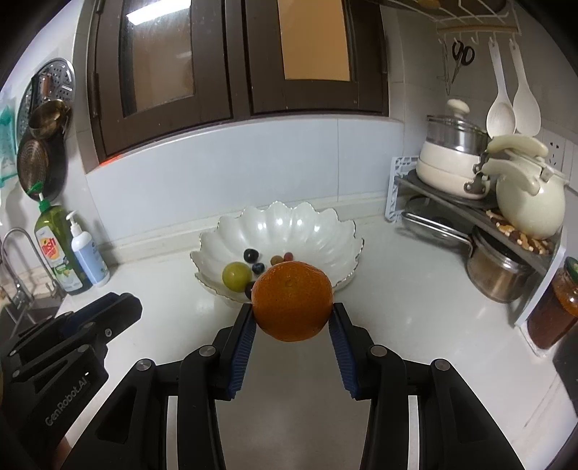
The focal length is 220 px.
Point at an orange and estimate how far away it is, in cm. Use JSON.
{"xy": [291, 302], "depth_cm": 10.5}
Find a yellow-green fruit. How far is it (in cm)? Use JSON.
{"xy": [236, 276], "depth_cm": 32.7}
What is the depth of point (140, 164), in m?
0.364
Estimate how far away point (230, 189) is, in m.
0.452
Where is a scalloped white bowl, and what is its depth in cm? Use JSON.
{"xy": [307, 223], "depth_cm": 45.7}
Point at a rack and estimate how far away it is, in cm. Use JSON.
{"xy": [469, 213], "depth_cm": 28.7}
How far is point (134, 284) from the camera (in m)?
0.388
